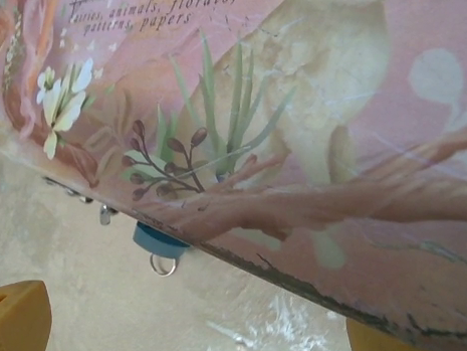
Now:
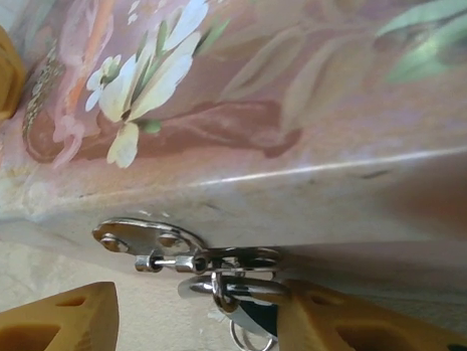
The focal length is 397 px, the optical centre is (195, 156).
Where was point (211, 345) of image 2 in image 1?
hidden
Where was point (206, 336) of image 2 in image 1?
hidden
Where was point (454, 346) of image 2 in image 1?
on the gripper
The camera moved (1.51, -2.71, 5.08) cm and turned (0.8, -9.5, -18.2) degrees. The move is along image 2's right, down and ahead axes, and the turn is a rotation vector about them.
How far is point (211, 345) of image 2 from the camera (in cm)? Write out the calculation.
Match in image 1: hidden, so can't triangulate
Depth by eye ~ 13.7 cm
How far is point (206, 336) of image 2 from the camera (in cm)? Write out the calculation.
Match in image 1: hidden, so can't triangulate
Depth by eye ~ 14.0 cm
